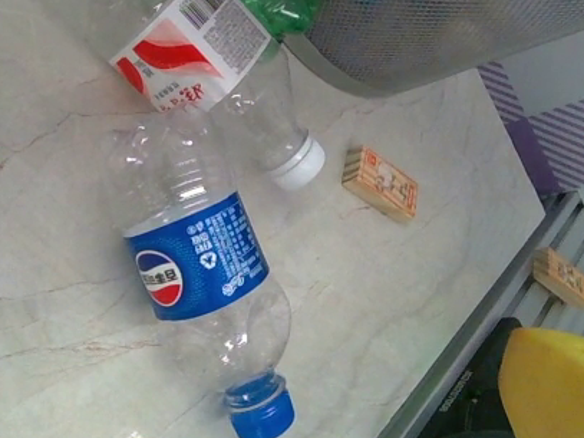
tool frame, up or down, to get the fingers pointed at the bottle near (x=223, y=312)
Down

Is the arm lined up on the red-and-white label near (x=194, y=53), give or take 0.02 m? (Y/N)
Y

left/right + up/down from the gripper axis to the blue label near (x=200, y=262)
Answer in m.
0.006 m left, 0.073 m down

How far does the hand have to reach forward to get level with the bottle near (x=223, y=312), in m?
Around 0.115 m

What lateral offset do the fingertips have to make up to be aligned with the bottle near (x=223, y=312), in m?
0.004 m right

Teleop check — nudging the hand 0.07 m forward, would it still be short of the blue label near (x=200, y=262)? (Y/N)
Y

